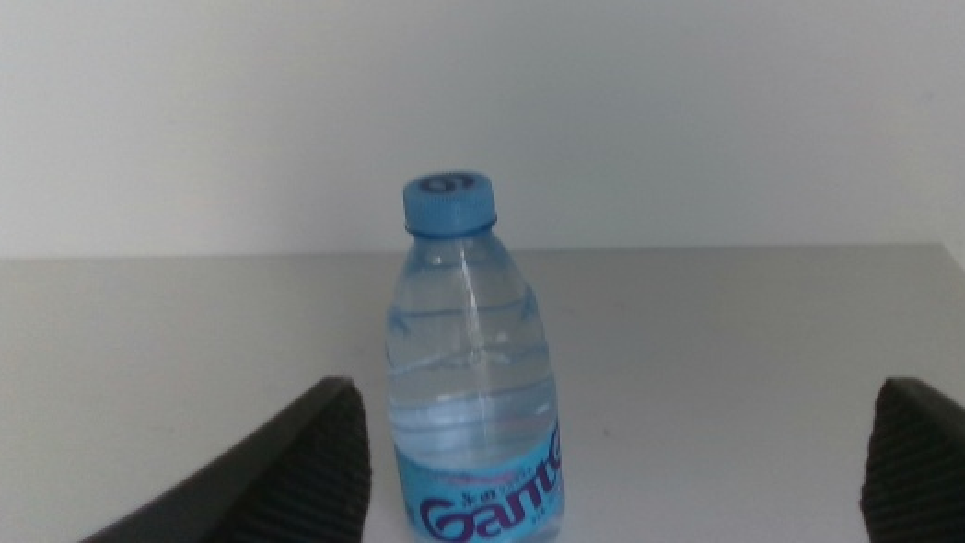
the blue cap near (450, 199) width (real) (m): 0.03
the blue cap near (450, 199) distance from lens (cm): 30
